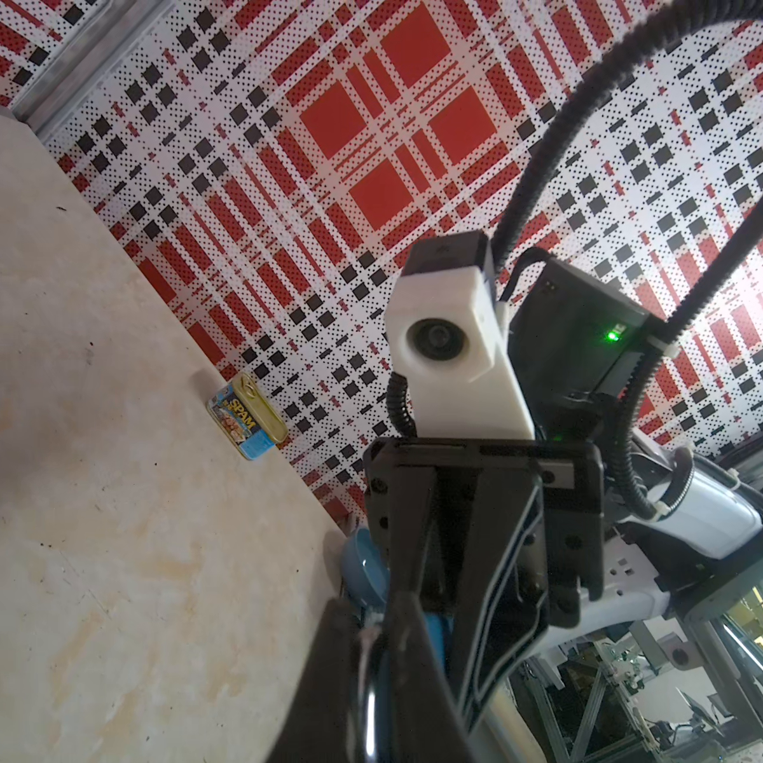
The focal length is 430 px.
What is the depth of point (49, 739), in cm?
23.6
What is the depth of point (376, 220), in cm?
63.5
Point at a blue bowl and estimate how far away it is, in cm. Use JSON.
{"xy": [365, 573], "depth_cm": 57.2}
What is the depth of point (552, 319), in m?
0.22
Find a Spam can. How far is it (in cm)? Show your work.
Location: (238, 406)
Edge pixels: (225, 386), (269, 449)
Size in the image = sqrt((269 - 225)^2 + (449 - 386)^2) = 77 px
True size: about 9.4 cm
Depth = focal length * true size / size in the image = 430 * 9.4 / 77 = 52.5 cm
